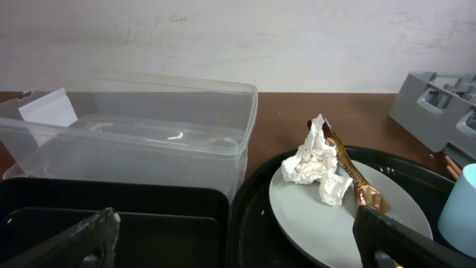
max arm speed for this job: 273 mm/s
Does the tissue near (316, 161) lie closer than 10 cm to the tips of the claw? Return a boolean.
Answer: False
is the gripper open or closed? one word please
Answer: open
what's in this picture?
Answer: a clear plastic bin and a black tray sit on a brown table beside a white plate holding crumpled white stuff and a gold wrapper, with a grey rack and a light blue cup-like item at the right.
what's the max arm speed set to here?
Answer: the max arm speed is set to 273 mm/s.
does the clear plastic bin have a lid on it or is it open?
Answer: the clear plastic bin is open at the top.
